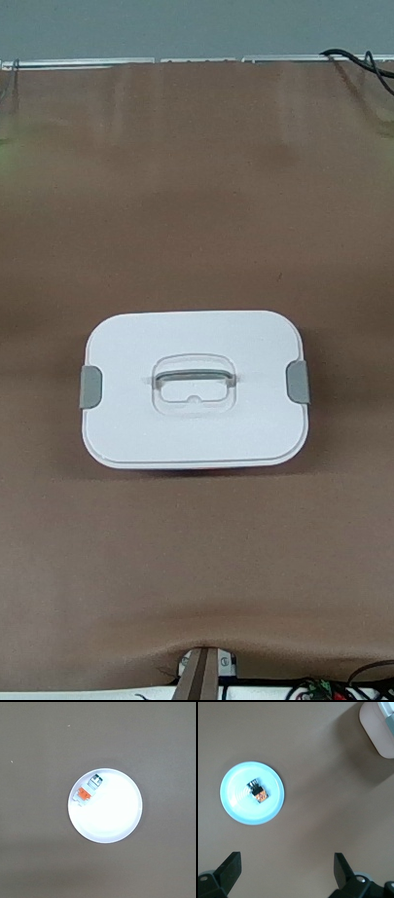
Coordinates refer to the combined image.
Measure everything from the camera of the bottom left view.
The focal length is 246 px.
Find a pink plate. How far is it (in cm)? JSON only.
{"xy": [117, 816], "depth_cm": 62.7}
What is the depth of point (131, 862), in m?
0.65
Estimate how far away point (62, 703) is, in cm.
59.3
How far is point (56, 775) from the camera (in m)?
0.61
